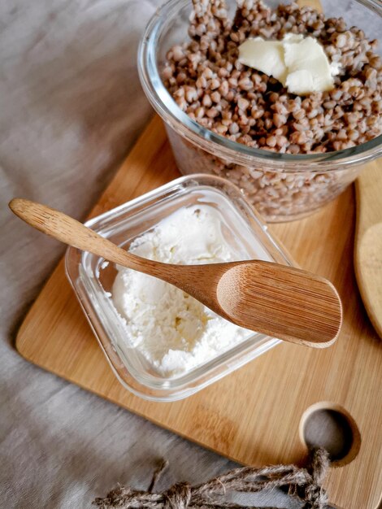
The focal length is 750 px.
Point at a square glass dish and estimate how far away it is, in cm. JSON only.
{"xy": [132, 228], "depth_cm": 44.7}
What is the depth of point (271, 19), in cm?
44.1
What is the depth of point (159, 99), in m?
0.403
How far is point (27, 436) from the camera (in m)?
0.432
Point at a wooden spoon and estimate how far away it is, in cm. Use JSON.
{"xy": [219, 284], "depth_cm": 38.1}
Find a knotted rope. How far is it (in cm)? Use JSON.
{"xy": [229, 485], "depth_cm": 40.1}
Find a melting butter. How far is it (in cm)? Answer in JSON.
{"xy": [291, 63], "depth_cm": 40.9}
